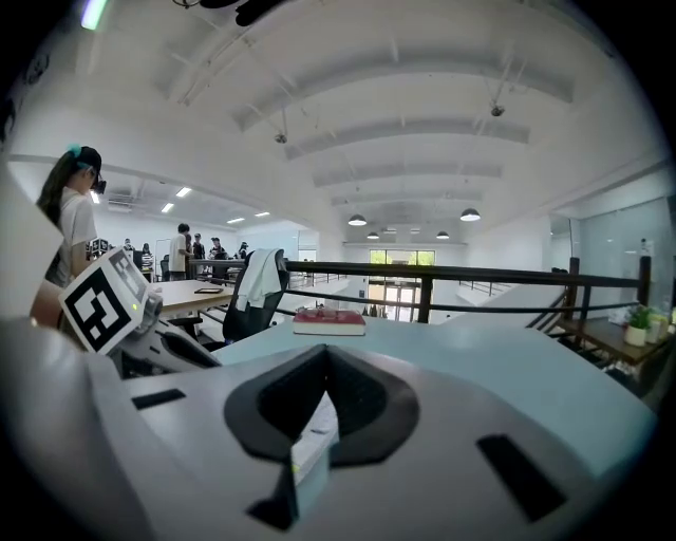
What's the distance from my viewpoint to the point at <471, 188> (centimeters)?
about 360.0 cm
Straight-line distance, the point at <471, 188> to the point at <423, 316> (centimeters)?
about 534.9 cm
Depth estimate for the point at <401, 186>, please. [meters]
about 4.396 m
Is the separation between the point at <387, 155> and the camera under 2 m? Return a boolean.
false
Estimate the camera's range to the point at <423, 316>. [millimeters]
about 819 mm
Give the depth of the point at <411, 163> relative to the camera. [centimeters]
about 349.3 cm
